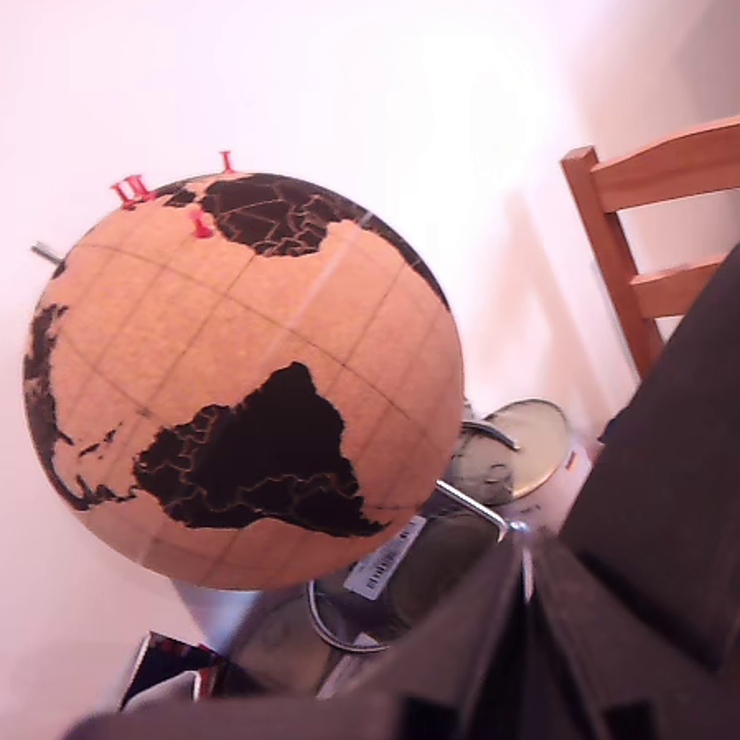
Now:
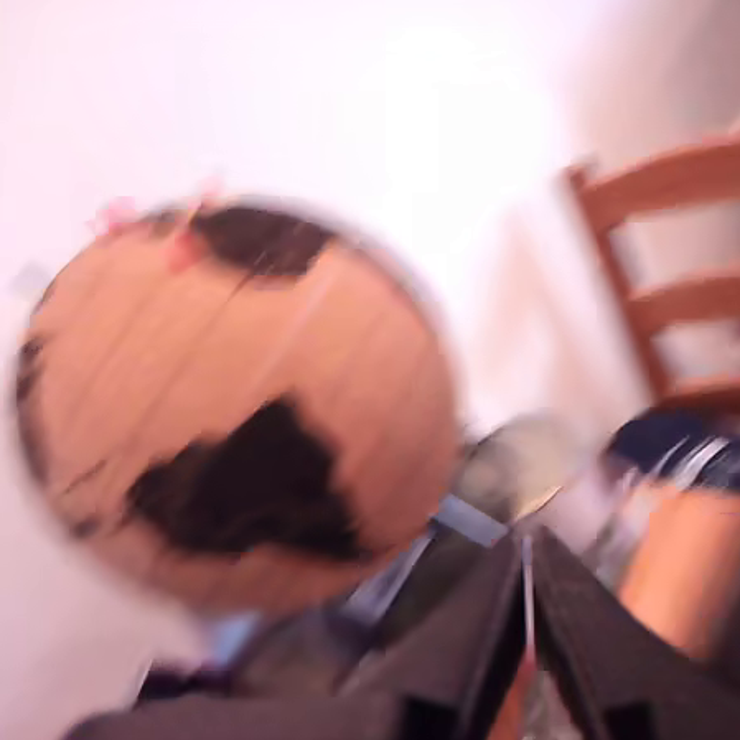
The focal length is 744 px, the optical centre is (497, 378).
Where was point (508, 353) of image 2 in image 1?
[506, 339]
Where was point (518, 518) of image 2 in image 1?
[516, 497]
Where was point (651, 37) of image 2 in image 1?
[651, 27]
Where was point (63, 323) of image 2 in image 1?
[74, 290]
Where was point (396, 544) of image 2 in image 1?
[395, 520]
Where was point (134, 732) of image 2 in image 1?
on the gripper
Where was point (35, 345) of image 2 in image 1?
[45, 311]
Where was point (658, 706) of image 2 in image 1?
on the gripper
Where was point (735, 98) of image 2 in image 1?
[733, 90]
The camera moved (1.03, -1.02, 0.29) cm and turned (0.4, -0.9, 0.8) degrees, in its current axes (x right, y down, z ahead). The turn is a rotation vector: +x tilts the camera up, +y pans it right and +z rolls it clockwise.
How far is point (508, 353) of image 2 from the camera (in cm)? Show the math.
Same point in image 1: (506, 339)
Lens distortion: small
With the camera's turn undone = (506, 339) rotated by (-0.4, 0.9, -0.8) degrees = (517, 344)
Disparity in x = 517 - 508 = 9 px, too small to triangulate
Depth by eye ≈ 85.6 cm
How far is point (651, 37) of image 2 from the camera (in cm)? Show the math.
Same point in image 1: (651, 27)
Lens distortion: small
With the camera's turn undone = (651, 27) rotated by (-0.4, 0.9, -0.8) degrees = (658, 30)
Disparity in x = 658 - 651 = 7 px, too small to triangulate
Depth by eye ≈ 102.6 cm
